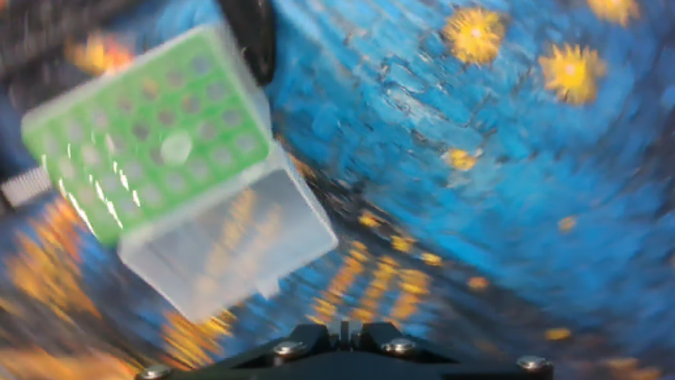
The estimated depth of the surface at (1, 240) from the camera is 51 centimeters.
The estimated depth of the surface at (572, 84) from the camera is 51 centimeters.
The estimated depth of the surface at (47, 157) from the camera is 36 centimeters.
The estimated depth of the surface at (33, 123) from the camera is 35 centimeters.
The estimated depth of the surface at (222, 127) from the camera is 36 centimeters.
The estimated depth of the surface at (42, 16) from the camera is 44 centimeters.
